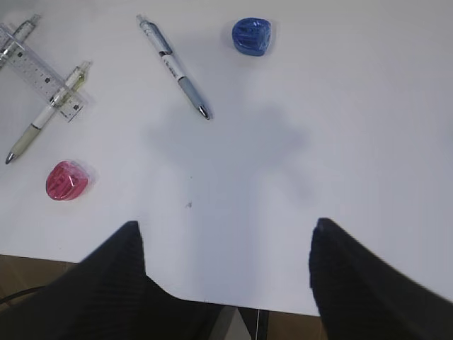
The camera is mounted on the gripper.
<question>2.6 centimeters: is the pink pencil sharpener seen at (68, 180) wider than that? (yes/no)</question>
<answer>yes</answer>
<question>Could you estimate how far the white pen seen at (148, 27) is from the camera? I need it in cm. Reply in plain English.</question>
<answer>Around 39.7 centimeters.</answer>
